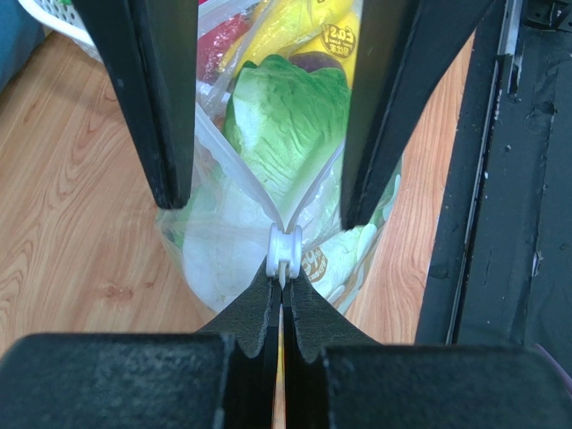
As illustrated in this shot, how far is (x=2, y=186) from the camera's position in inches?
15.04

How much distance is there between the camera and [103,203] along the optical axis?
38.3 centimetres

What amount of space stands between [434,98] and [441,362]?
0.455 m

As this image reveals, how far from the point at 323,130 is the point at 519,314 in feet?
0.998

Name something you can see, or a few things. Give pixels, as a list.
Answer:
- zipper [242,174]

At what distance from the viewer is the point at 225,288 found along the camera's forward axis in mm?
174

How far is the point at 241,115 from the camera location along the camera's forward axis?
0.673 feet

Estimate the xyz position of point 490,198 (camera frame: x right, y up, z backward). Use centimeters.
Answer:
(21.6, 1.7, -40.8)

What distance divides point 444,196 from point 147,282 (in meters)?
0.314

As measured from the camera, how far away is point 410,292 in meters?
0.378

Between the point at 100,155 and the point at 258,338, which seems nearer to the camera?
the point at 258,338

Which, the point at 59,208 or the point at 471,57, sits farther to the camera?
the point at 471,57

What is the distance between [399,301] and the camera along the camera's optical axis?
1.230ft

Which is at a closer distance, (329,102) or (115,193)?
(329,102)

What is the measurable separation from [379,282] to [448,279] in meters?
0.074

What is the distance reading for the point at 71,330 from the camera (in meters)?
0.351

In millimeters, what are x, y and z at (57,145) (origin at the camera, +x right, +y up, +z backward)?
(-236, 71, -396)

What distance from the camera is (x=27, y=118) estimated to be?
1.318 feet
